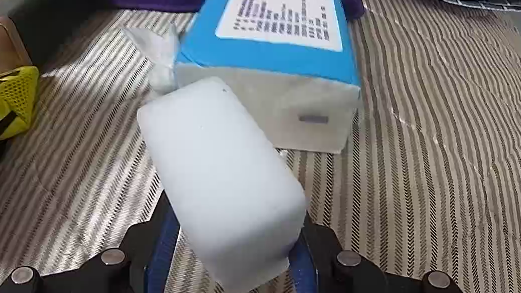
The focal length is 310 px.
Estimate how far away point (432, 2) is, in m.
0.306
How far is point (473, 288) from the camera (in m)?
0.112
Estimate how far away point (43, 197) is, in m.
0.160
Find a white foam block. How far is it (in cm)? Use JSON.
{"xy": [225, 186], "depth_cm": 8.0}
